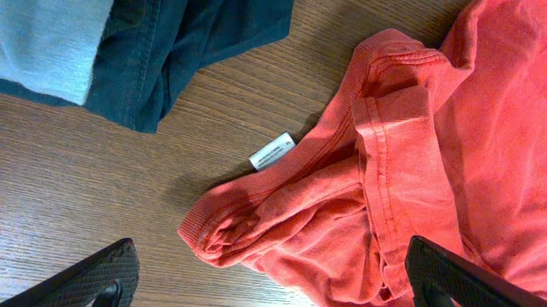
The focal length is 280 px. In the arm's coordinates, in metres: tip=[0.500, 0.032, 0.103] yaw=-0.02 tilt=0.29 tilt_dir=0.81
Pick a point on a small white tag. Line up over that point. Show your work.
Small white tag: at (274, 150)
Going straight down, the gripper lands at: (244, 164)
Error right in the picture ≈ 0.022 m
Error up in the picture ≈ 0.009 m
Picture right, in the arm's axes = (cos(yaw), sin(yaw)) = (cos(-0.02), sin(-0.02)) = (1.000, -0.020)
Picture up, in the arm's axes = (-sin(yaw), cos(yaw)) = (0.020, 1.000)
Move = error right × picture right + error up × picture up = 0.022 × (1.000, -0.020) + 0.009 × (0.020, 1.000) = (0.022, 0.009) m
Goal = tip + move = (0.500, 0.032) + (0.022, 0.009) = (0.522, 0.041) m
Length of the move = √(0.022² + 0.009²) = 0.024 m
Lined up before moving (within 0.02 m)? 0.024 ≥ 0.02, so no
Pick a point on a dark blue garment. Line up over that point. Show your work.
Dark blue garment: at (191, 33)
Going straight down, the gripper lands at: (244, 164)
Error right in the picture ≈ -0.030 m
Error up in the picture ≈ 0.081 m
Picture right, in the arm's axes = (cos(yaw), sin(yaw)) = (cos(-0.02), sin(-0.02)) = (1.000, -0.020)
Picture up, in the arm's axes = (-sin(yaw), cos(yaw)) = (0.020, 1.000)
Move = error right × picture right + error up × picture up = -0.030 × (1.000, -0.020) + 0.081 × (0.020, 1.000) = (-0.028, 0.082) m
Goal = tip + move = (0.500, 0.032) + (-0.028, 0.082) = (0.472, 0.114) m
Length of the move = √((-0.028)² + 0.082²) = 0.087 m
Lined up before moving (within 0.02 m)? 0.087 ≥ 0.02, so no
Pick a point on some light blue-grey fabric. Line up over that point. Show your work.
Light blue-grey fabric: at (49, 28)
Going straight down, the gripper lands at: (244, 164)
Error right in the picture ≈ -0.075 m
Error up in the picture ≈ 0.075 m
Picture right, in the arm's axes = (cos(yaw), sin(yaw)) = (cos(-0.02), sin(-0.02)) = (1.000, -0.020)
Picture up, in the arm's axes = (-sin(yaw), cos(yaw)) = (0.020, 1.000)
Move = error right × picture right + error up × picture up = -0.075 × (1.000, -0.020) + 0.075 × (0.020, 1.000) = (-0.073, 0.076) m
Goal = tip + move = (0.500, 0.032) + (-0.073, 0.076) = (0.427, 0.108) m
Length of the move = √((-0.073)² + 0.076²) = 0.105 m
Lined up before moving (within 0.02 m)? 0.105 ≥ 0.02, so no
